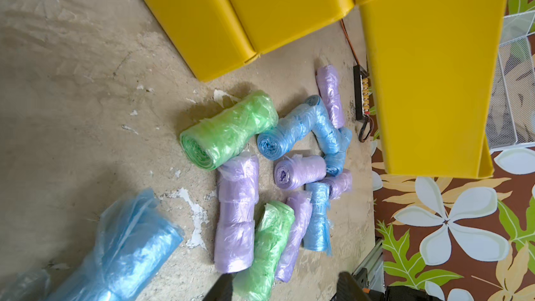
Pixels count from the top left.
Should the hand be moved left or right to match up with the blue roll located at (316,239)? Going by the photo, right.
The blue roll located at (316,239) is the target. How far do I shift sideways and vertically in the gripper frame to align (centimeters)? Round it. Move 4cm right and 15cm down.
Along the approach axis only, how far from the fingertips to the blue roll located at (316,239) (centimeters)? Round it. 18cm forward.
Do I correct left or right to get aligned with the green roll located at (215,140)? Looks like left.
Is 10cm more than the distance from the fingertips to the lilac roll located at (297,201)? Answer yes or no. No
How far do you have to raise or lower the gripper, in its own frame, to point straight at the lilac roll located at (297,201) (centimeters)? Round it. It's 8cm down.
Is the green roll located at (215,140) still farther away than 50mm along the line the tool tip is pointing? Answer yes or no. Yes
